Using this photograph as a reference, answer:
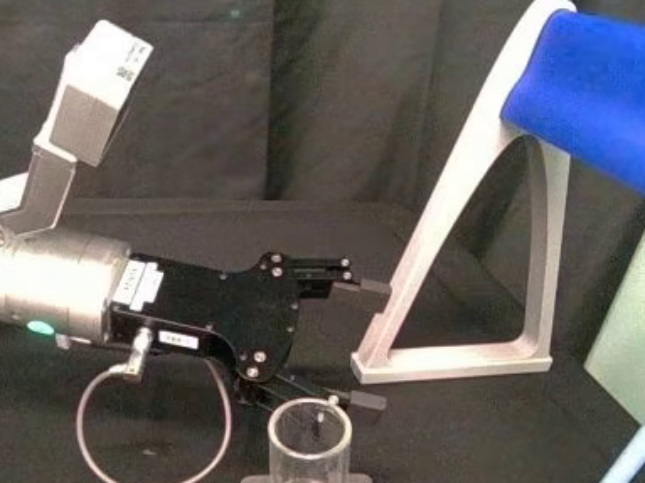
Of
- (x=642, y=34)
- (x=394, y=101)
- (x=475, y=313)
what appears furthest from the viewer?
(x=394, y=101)

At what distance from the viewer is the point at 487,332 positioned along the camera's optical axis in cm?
60.7

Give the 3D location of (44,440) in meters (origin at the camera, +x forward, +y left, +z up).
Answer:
(0.401, 0.177, -0.127)

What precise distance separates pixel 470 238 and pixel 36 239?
684 mm

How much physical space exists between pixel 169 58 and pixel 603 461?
0.568 meters

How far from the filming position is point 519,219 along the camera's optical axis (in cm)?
90.1

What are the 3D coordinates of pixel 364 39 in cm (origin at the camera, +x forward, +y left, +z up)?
(75.9, -4.5, 22.4)

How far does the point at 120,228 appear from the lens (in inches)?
28.16

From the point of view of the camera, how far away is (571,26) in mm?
400

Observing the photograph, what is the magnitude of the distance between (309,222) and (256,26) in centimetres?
22.4

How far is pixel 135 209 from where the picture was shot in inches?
29.93

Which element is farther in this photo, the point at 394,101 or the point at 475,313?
the point at 394,101

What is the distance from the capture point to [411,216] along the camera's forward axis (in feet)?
2.722

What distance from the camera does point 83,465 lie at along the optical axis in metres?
0.387

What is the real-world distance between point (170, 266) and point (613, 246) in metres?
0.712

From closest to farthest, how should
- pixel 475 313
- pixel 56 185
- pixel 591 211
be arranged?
pixel 56 185 → pixel 475 313 → pixel 591 211

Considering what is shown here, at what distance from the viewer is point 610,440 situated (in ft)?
1.608

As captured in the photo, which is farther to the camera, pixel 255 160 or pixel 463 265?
pixel 255 160

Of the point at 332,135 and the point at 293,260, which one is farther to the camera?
the point at 332,135

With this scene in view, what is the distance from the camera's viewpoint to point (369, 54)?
0.768m

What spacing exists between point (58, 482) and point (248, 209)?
18.19 inches

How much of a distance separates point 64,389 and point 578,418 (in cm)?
37.9

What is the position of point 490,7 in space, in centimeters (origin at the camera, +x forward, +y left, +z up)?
(76.3, -18.3, 25.6)
